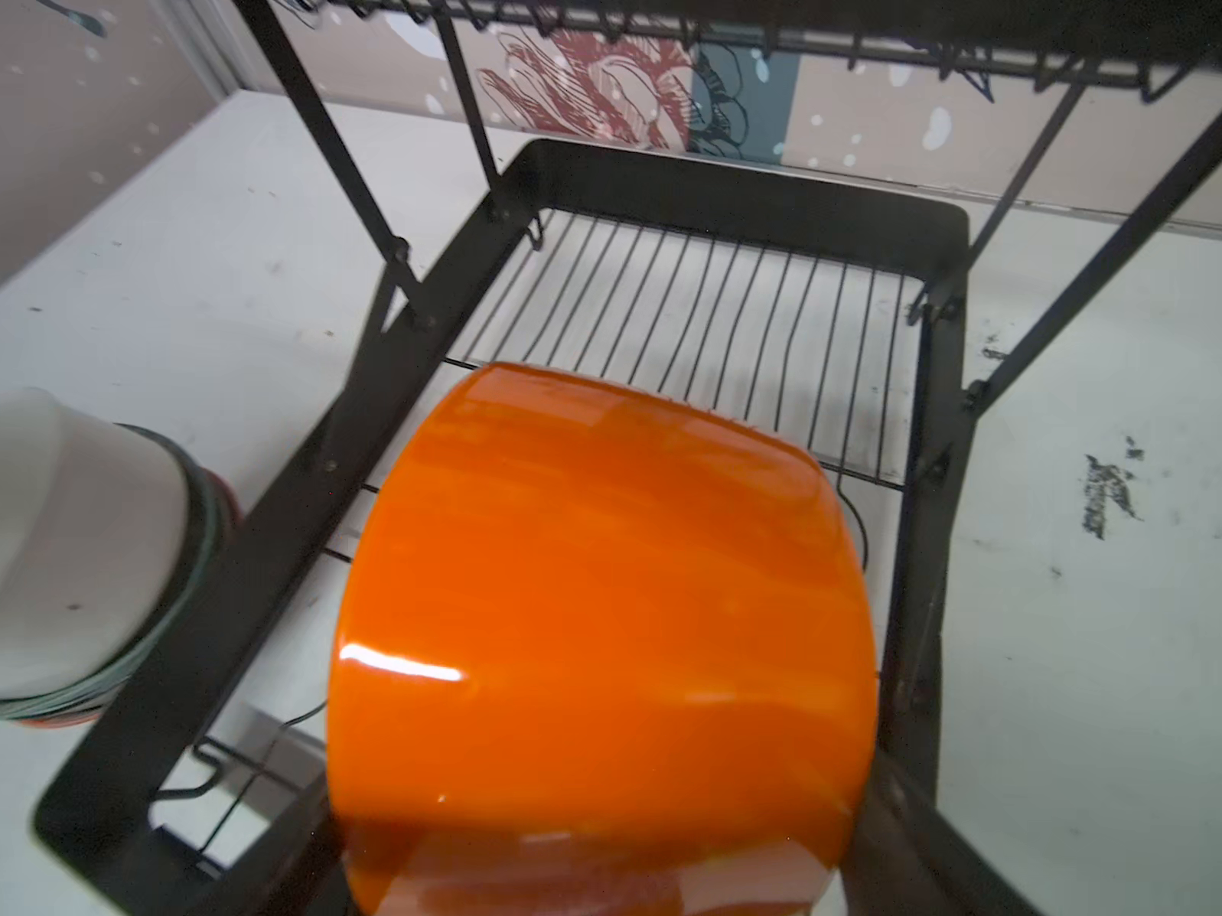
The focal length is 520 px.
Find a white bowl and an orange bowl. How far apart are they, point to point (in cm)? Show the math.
White bowl: at (32, 527), depth: about 17.0 cm
Orange bowl: at (496, 741), depth: about 6.8 cm
Offset in the image plane: about 17.6 cm
Depth offset = 17.0 - 6.8 = 10.2 cm
Straight-line distance = sqrt(offset in the image plane^2 + depth offset^2) = sqrt(17.6^2 + 10.2^2) = 20.3 cm
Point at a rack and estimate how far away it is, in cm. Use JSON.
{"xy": [761, 295], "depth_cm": 34.9}
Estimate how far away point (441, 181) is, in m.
0.46
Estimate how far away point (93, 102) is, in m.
0.52
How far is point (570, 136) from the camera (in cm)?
52.2
